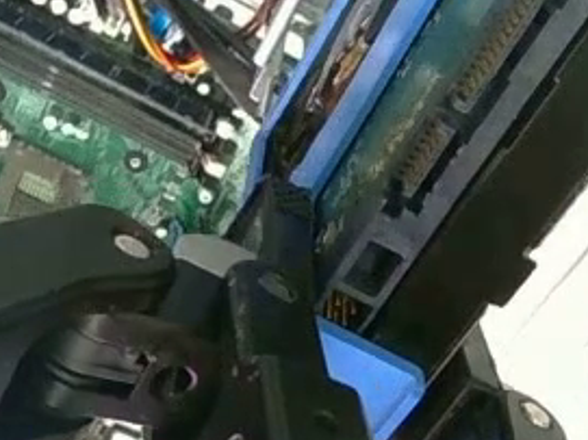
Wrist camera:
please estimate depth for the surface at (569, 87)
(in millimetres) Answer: 110 millimetres
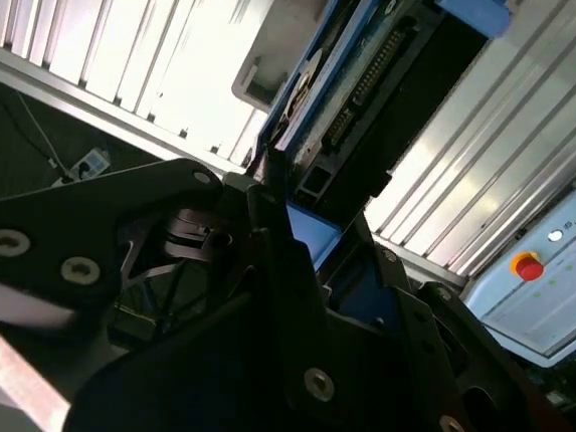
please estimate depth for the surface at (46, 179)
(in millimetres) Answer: 1393 millimetres
